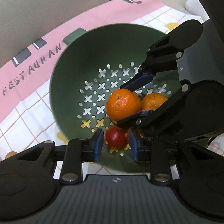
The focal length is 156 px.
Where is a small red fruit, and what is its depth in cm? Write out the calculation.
Position in the image: (115, 137)
Edge pixels: (112, 126), (118, 150)
Apparent span = √((118 − 112)² + (150 − 126)²) = 25 px
Actual span ≈ 3.1 cm
Distance = focal length × actual span ÷ apparent span = 156 × 3.1 ÷ 25 = 19.3 cm
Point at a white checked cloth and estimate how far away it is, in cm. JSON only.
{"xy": [17, 122], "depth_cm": 21.6}
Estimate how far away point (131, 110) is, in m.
0.192
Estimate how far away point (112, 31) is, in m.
0.217
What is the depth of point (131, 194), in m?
0.051
